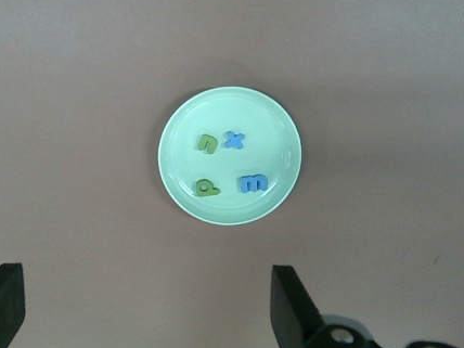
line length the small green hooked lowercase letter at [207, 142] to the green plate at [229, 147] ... 1.3 in.
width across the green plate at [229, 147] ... 7.8 in.
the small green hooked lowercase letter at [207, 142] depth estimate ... 23.9 in.
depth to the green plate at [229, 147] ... 24.0 in.
